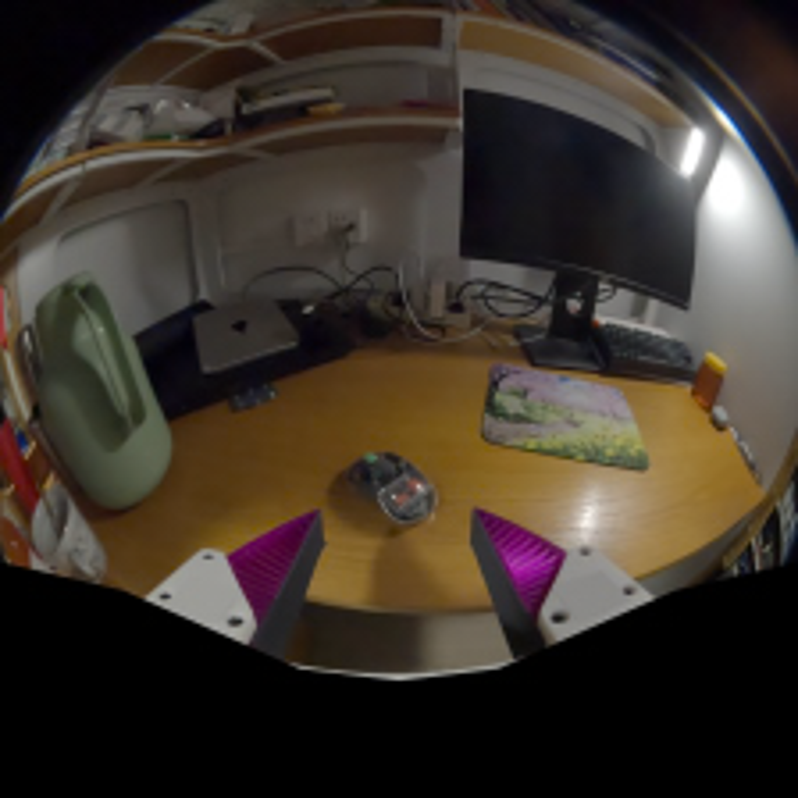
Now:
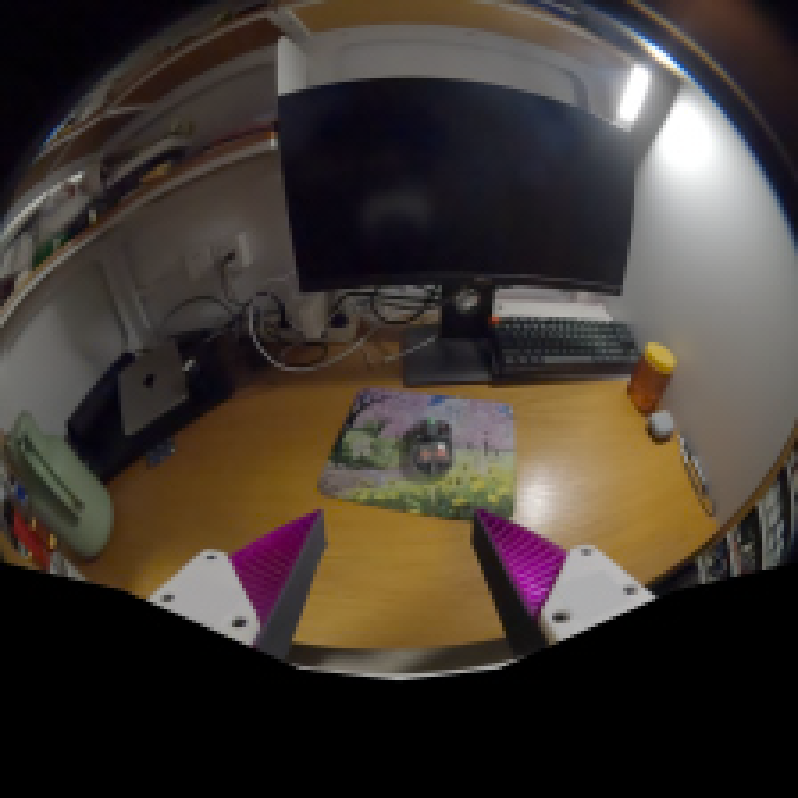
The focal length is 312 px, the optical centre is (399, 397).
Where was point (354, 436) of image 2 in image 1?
[503, 397]
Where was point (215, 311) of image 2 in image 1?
[314, 283]
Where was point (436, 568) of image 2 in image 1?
[611, 505]
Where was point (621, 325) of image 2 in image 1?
[682, 344]
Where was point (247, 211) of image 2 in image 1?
[373, 190]
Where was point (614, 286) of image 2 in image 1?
[684, 302]
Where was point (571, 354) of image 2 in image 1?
[654, 356]
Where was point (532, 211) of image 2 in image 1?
[637, 232]
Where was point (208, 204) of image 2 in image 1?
[331, 174]
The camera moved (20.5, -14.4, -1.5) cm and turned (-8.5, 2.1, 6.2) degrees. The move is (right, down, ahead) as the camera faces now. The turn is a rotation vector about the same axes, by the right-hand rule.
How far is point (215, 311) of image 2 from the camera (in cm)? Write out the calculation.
In image 1: (314, 283)
Lens distortion: too large to triangulate
Depth by eye ~ 71.8 cm
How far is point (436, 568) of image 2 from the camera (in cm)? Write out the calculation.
In image 1: (611, 505)
Lens distortion: too large to triangulate
Depth by eye ~ 32.5 cm
